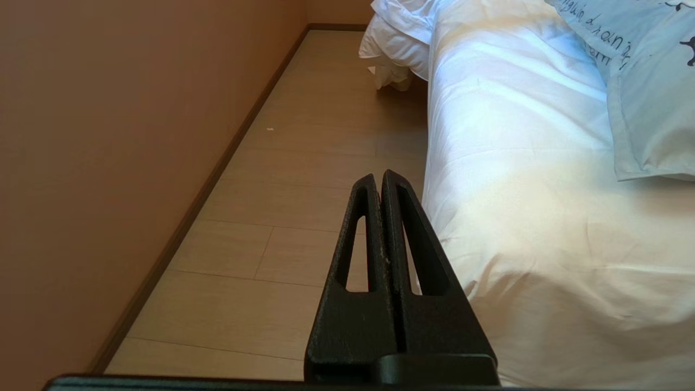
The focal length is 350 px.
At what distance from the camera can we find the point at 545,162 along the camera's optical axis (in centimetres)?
41.9

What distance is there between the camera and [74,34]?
2.279 feet

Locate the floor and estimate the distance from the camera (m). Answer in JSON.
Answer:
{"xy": [304, 163], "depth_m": 1.366}

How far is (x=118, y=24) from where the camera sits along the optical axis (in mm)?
799

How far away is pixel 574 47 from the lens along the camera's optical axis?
2.129 feet

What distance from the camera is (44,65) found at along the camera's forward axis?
64.0cm

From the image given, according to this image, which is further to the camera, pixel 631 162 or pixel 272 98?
pixel 272 98

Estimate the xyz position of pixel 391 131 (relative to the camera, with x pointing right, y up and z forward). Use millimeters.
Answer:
(185, 294, 1508)

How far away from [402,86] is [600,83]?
1.230 m

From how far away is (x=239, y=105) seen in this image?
1.434 meters

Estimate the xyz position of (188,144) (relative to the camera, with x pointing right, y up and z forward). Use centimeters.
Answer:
(-50.4, 17.5, 110.3)

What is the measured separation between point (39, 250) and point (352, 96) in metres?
1.381

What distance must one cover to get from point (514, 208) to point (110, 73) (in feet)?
2.867

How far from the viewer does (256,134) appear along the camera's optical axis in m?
1.506

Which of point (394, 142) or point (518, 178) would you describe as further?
point (394, 142)

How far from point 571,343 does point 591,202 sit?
0.529 ft

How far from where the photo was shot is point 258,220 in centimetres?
115.8

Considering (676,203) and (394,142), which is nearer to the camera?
(676,203)
